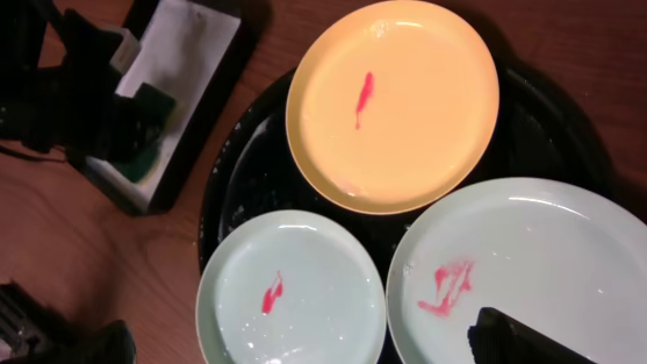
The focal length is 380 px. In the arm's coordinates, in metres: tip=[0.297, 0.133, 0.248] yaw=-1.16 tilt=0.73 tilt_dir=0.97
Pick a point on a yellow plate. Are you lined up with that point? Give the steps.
Yellow plate: at (395, 105)
Going straight down, the gripper lands at: (419, 297)
Offset right in the picture ≈ -0.012 m
Offset up in the picture ≈ 0.168 m
Picture right, in the arm's axes = (cos(yaw), sin(yaw)) = (cos(-1.16), sin(-1.16)) = (0.399, -0.917)
Picture up, in the arm's axes = (-sin(yaw), cos(yaw)) = (0.917, 0.399)
Move = offset right × picture right + offset up × picture up = -0.012 × (0.399, -0.917) + 0.168 × (0.917, 0.399) = (0.149, 0.078) m
Goal = tip + move = (0.297, 0.133) + (0.149, 0.078) = (0.446, 0.211) m
Length of the move = √(0.149² + 0.078²) = 0.168 m
Lined up (within 0.02 m)? 0.168 ≥ 0.02, so no
